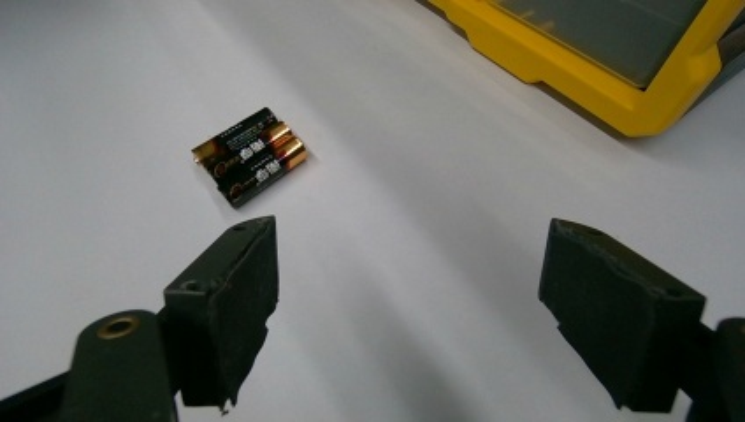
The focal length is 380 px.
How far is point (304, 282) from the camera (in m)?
0.174
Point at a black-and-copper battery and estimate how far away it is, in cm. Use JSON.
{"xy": [250, 155], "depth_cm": 20.3}
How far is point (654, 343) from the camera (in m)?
0.067
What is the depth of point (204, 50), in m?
0.273
